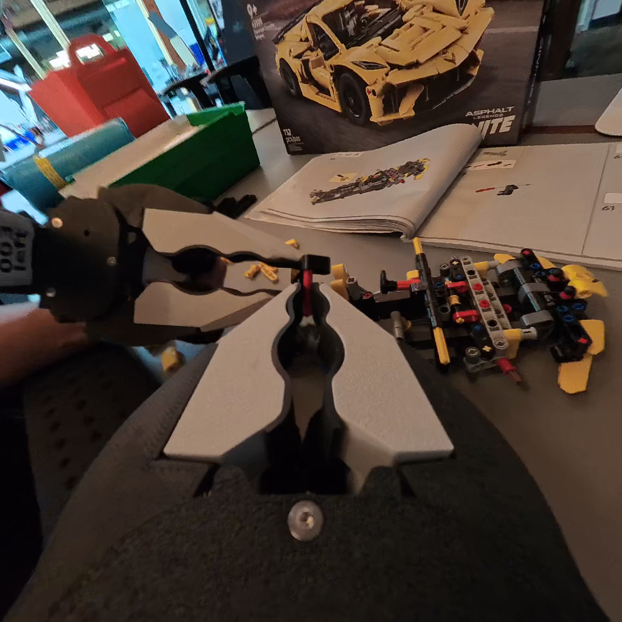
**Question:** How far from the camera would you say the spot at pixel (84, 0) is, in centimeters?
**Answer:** 463.1

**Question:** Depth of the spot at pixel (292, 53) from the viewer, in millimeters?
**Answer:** 442

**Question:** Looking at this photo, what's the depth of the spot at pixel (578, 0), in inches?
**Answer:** 62.5

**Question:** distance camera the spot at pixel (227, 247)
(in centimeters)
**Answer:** 16.5

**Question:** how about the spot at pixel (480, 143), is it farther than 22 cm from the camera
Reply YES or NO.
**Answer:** YES

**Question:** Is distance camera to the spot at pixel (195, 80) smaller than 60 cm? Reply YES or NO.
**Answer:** NO

